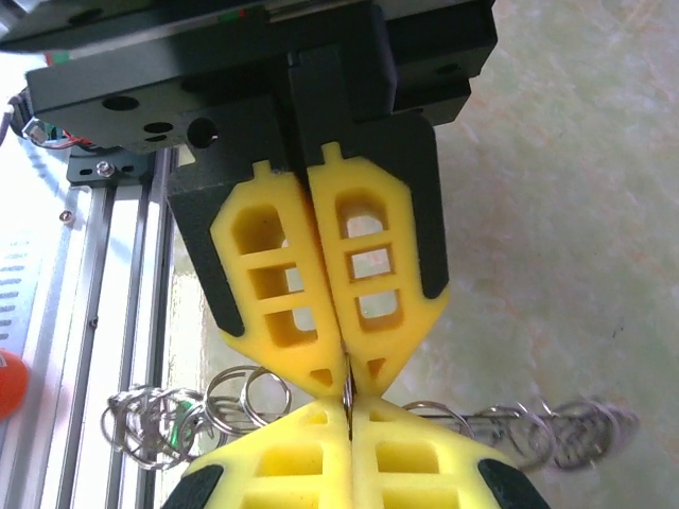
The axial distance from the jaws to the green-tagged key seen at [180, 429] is 123 millimeters.
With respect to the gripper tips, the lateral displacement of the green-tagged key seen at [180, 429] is 106 millimeters left.
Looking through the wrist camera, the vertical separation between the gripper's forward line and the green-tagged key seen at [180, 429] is 141 millimeters down.
